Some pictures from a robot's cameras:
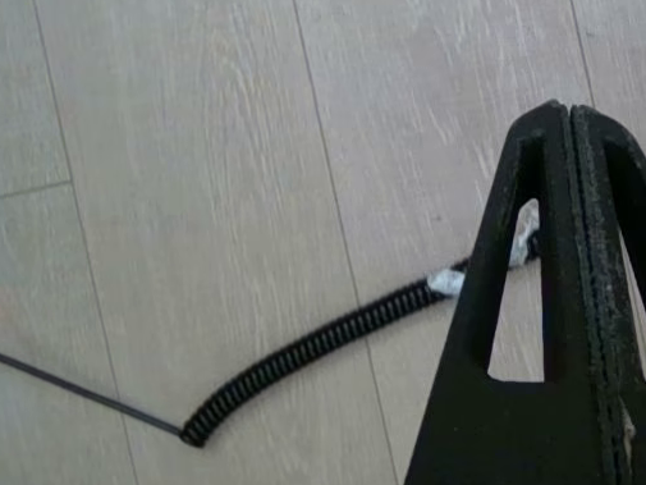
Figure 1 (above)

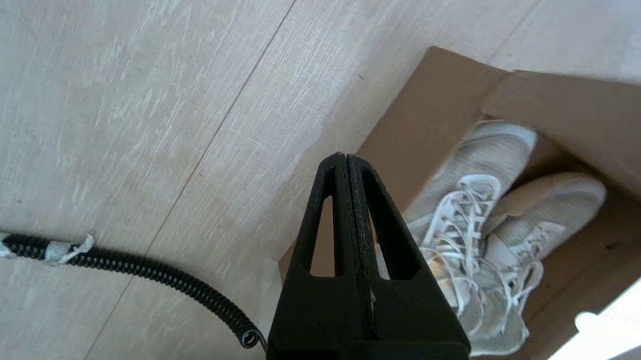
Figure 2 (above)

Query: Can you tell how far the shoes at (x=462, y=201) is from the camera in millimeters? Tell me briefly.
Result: The camera is separated from the shoes at (x=462, y=201) by 341mm.
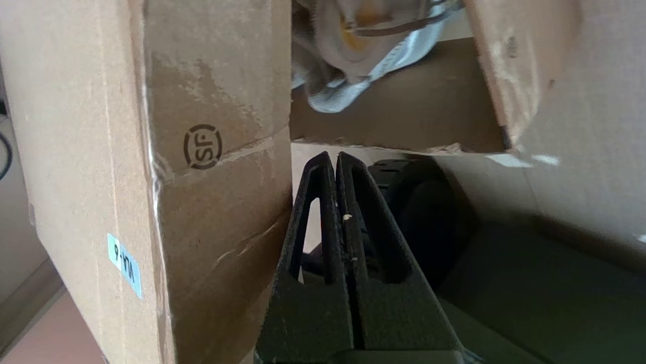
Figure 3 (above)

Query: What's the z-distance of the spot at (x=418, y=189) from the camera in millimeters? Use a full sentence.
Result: From the viewpoint of this photo, the spot at (x=418, y=189) is 442mm away.
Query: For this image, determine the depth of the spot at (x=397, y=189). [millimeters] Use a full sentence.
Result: The distance between the lens and the spot at (x=397, y=189) is 423mm.
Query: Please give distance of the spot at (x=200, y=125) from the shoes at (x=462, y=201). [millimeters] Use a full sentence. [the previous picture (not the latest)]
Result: distance from the spot at (x=200, y=125) to the shoes at (x=462, y=201) is roughly 251mm
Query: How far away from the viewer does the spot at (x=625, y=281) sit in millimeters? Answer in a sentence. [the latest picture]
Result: The camera's distance to the spot at (x=625, y=281) comes out to 356mm.
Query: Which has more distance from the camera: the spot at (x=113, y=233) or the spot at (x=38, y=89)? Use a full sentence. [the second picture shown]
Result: Comparing the spot at (x=38, y=89) with the spot at (x=113, y=233), the object at greater depth is the spot at (x=113, y=233).
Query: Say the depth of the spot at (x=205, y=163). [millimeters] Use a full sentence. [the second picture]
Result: Seen from the camera, the spot at (x=205, y=163) lies at a depth of 362mm.
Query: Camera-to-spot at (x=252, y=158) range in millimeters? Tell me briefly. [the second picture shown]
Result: The spot at (x=252, y=158) appears at a camera distance of 368mm.
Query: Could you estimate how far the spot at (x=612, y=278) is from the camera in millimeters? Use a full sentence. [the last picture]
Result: In camera coordinates, the spot at (x=612, y=278) has a depth of 360mm.
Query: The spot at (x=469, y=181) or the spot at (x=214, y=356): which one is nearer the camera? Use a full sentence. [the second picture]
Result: Between the spot at (x=214, y=356) and the spot at (x=469, y=181), the nearer to the camera turns out to be the spot at (x=469, y=181).
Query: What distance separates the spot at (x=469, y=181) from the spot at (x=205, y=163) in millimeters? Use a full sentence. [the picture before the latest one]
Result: The spot at (x=205, y=163) lies at a distance from the spot at (x=469, y=181) of about 250mm.
